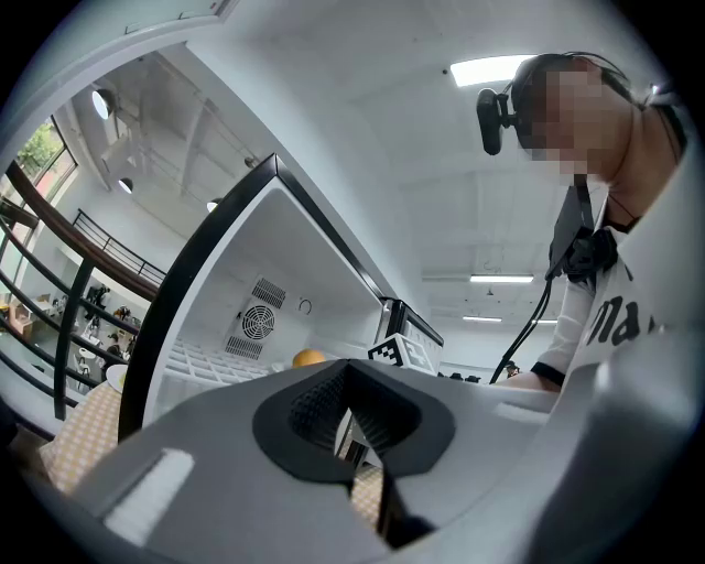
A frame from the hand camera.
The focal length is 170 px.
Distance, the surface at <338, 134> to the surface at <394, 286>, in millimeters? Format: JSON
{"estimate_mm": 2274}
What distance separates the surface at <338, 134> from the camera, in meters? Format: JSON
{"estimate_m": 1.472}
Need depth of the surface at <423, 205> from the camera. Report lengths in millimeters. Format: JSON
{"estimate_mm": 2726}
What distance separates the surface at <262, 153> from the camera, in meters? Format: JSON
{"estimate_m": 1.010}
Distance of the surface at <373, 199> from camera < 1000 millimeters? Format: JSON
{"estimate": false}
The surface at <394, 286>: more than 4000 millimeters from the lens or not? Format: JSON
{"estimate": false}
